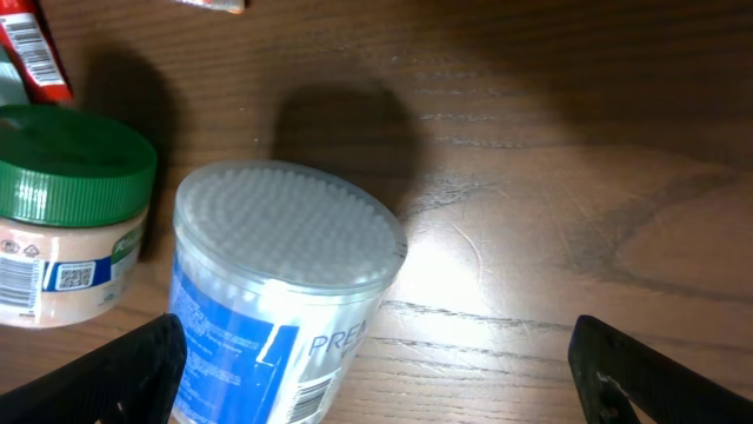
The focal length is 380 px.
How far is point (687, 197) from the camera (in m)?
0.137
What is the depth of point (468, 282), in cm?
17.1
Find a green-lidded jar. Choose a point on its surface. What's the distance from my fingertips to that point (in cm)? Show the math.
Where the fingertips would meet: at (372, 350), depth ≈ 9.5 cm
Green-lidded jar: at (77, 159), depth ≈ 15.2 cm
Forward = object depth - fingertip depth = 15.2 - 9.5 = 5.7 cm
Right of the fingertips ≈ -11.9 cm
Down from the fingertips ≈ -5.5 cm
Distance = √(forward² + right² + down²) = √(5.7² + (-11.9)² + (-5.5)²) = 14.3 cm
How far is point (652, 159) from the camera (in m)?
0.137
